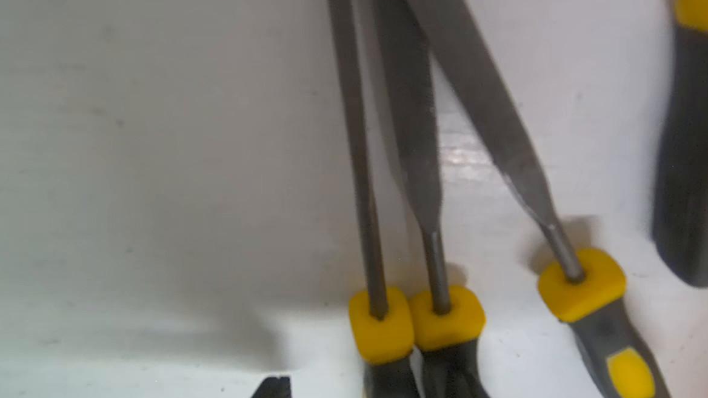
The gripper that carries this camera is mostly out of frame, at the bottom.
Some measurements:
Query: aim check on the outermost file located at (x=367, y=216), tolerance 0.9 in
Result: No.
